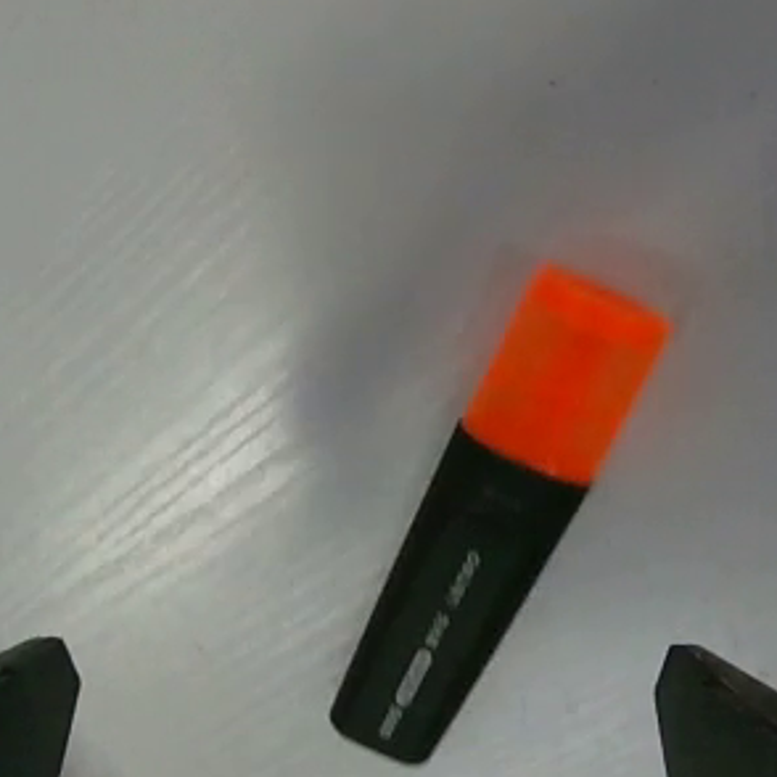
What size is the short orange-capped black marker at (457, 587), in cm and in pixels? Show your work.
True size ~ 10.4 cm
Edge pixels: (376, 748), (609, 289)
Size in the image = sqrt((609 - 376)**2 + (748 - 289)**2) = 515 px
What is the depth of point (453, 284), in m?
0.19
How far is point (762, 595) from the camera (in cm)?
20.5
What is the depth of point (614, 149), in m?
0.18
